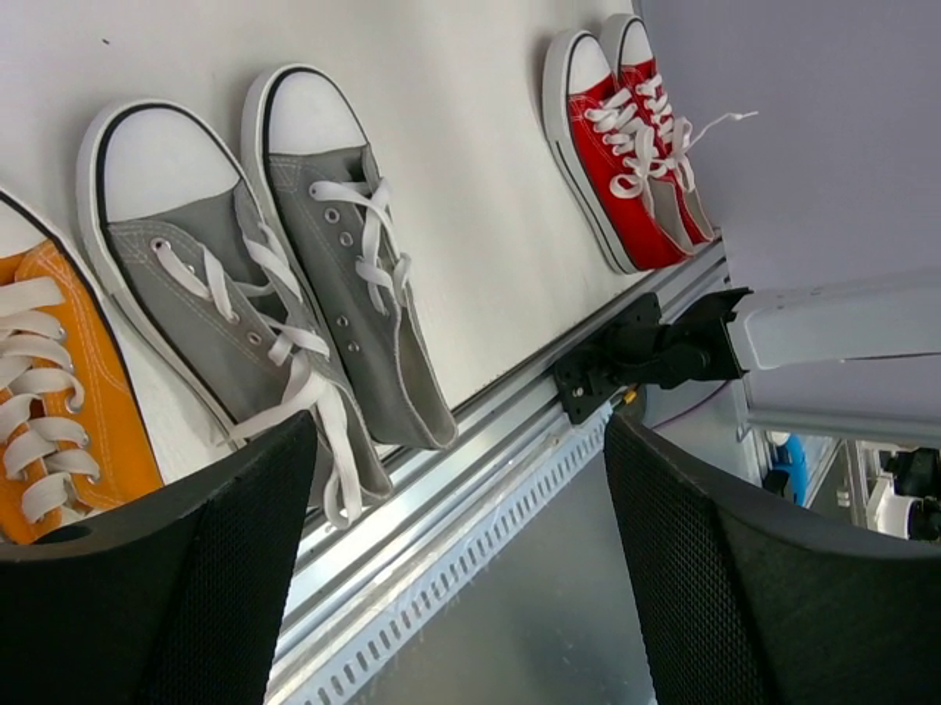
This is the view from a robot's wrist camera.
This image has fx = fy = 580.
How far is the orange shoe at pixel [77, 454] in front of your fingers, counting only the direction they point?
Around 41 mm to go.
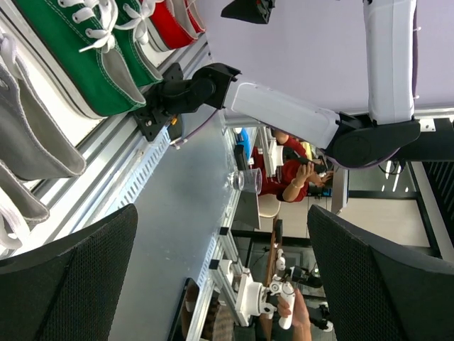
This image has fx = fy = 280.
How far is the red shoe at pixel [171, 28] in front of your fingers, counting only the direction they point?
Around 427 mm to go.
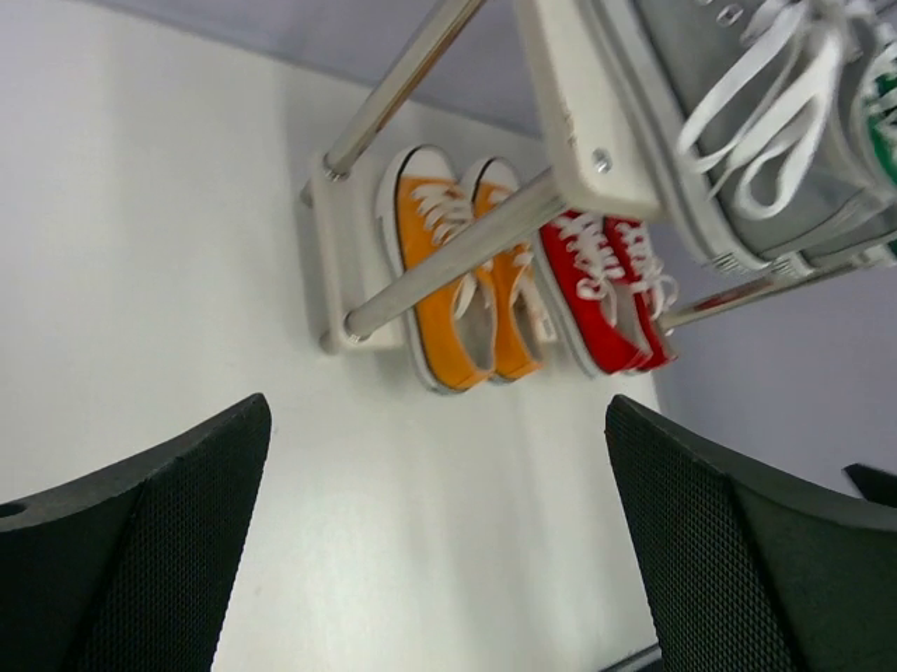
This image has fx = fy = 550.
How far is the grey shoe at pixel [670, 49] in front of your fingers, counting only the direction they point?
Around 192 mm to go.
